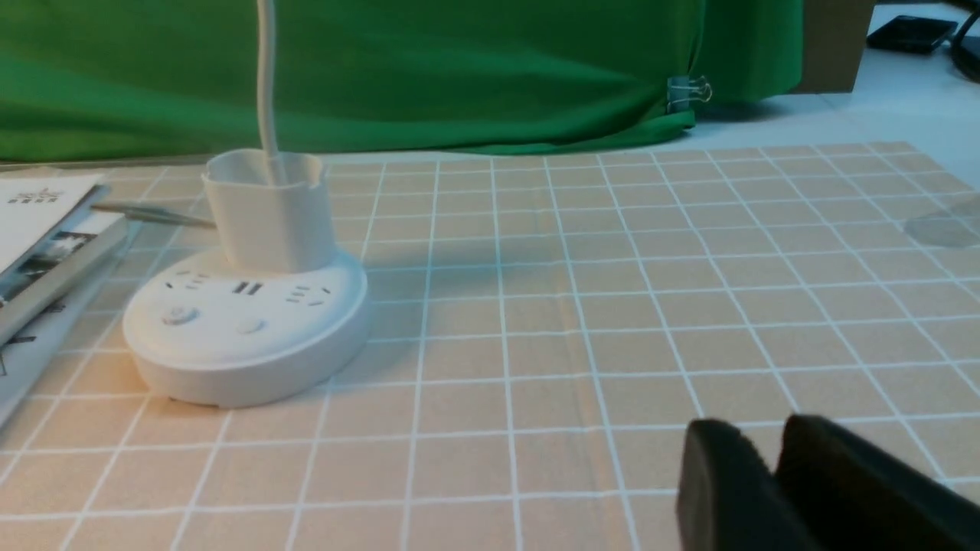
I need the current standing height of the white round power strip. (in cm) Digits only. 3.3
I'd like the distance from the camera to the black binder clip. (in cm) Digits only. 62.5
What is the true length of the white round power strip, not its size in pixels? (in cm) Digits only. 12.9
